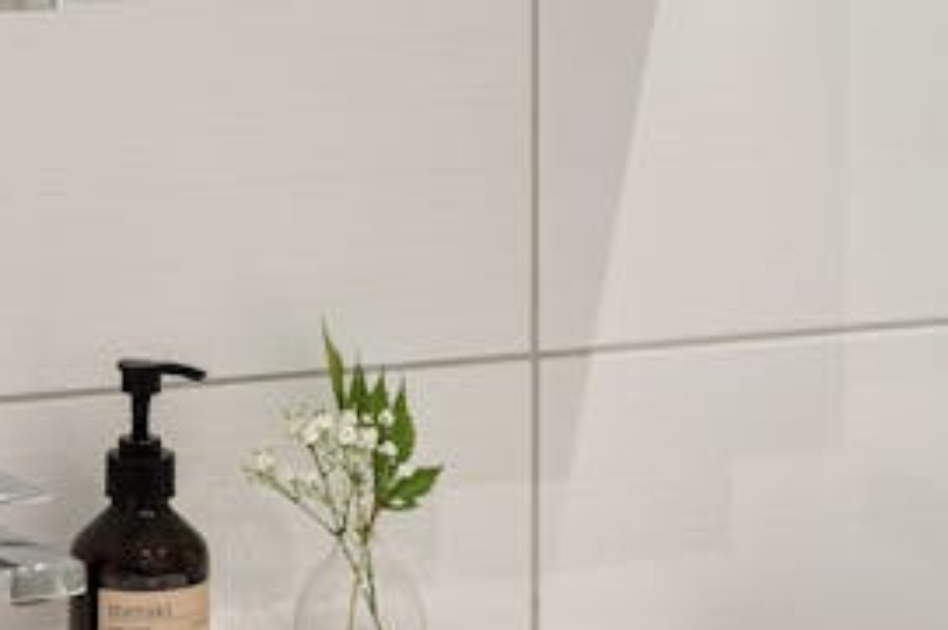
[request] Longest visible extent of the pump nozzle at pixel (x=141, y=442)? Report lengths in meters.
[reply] ~0.066 meters.
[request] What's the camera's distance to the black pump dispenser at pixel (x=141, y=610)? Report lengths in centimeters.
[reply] ~230.6 centimeters.
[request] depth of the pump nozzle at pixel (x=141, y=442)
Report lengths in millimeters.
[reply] ~2305 millimeters.
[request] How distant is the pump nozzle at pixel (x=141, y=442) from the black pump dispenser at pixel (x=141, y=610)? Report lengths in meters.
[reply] ~0.082 meters.
